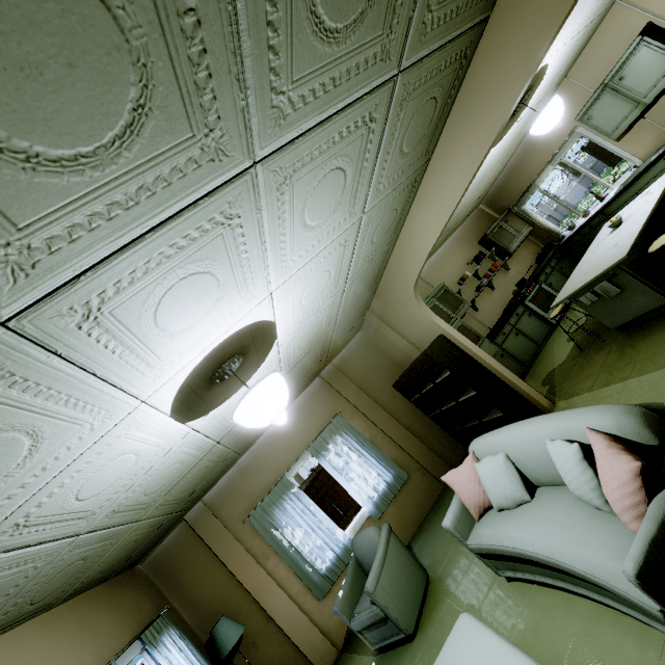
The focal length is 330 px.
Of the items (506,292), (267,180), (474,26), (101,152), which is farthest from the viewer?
(506,292)

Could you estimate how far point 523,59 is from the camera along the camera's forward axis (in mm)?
2133

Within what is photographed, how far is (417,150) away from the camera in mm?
2607

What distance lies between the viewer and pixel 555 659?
6.68 ft

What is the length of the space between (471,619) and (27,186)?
3.24 meters

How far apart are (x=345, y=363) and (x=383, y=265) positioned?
2.43 meters

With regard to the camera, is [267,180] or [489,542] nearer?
[267,180]

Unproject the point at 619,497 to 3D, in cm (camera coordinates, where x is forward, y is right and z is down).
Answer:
(152, 132, 75)

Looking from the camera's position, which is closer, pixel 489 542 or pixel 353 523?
pixel 489 542

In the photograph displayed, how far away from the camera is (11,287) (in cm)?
93

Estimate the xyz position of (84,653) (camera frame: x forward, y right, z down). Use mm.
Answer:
(2900, -2162, 2796)

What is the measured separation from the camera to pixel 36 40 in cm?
66

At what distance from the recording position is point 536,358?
6117 mm

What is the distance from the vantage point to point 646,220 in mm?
3695

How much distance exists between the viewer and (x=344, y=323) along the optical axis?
4801mm

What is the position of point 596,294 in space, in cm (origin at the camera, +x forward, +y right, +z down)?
(401, 319, -46)

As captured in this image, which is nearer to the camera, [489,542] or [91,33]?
[91,33]

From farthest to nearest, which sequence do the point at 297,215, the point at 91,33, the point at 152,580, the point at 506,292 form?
the point at 506,292 > the point at 152,580 > the point at 297,215 > the point at 91,33

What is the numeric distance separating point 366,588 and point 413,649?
26.3 inches

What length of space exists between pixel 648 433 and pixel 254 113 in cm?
222

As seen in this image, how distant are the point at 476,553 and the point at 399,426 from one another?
304cm

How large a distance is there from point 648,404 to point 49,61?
8.62 feet

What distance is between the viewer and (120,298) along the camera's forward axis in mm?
1254
